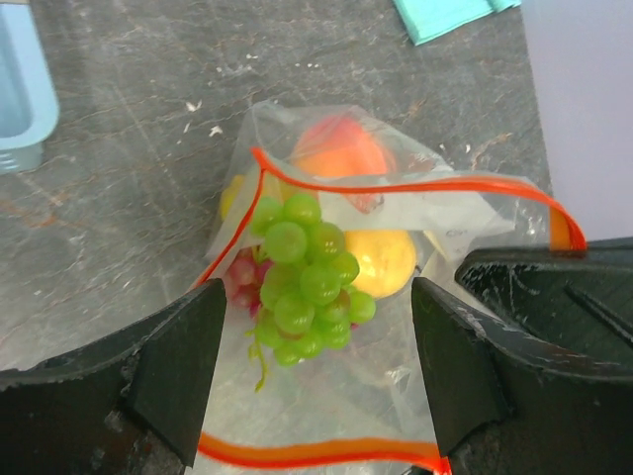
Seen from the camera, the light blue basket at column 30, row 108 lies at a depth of 17.7 centimetres.
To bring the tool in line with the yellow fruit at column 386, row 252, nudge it right.
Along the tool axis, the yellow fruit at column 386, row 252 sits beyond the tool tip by 9.7 centimetres.
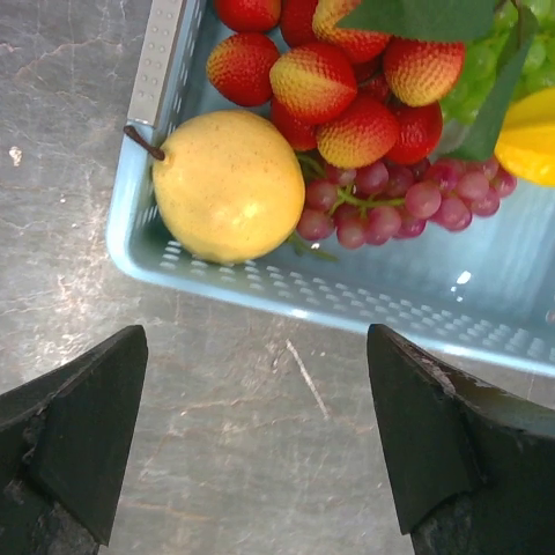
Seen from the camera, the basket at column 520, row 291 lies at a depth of 31.8 centimetres.
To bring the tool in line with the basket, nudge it right.
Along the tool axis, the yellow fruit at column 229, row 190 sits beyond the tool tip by 7.9 centimetres.
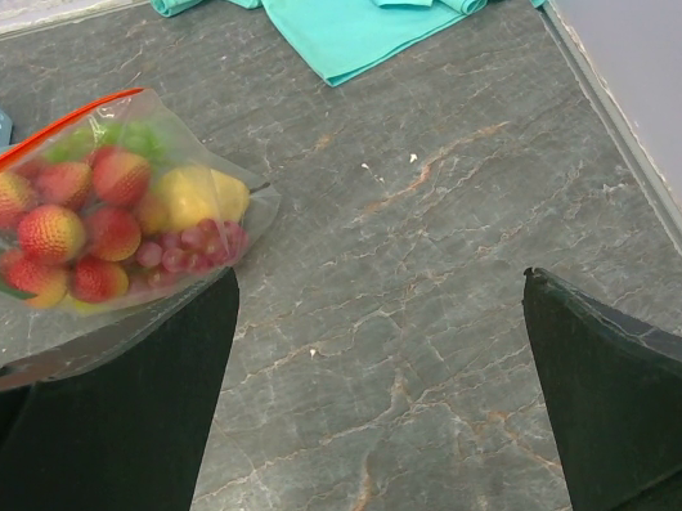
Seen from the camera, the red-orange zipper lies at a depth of 27.9 centimetres.
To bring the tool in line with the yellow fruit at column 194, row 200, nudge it left.
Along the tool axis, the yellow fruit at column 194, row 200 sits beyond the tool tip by 18.0 centimetres.
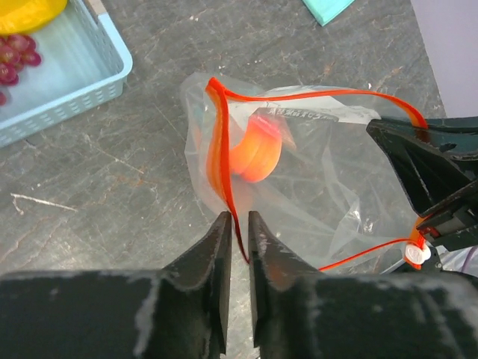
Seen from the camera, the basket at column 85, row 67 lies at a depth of 35.5 centimetres.
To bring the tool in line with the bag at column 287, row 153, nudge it right.
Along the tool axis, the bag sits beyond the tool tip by 24.0 centimetres.
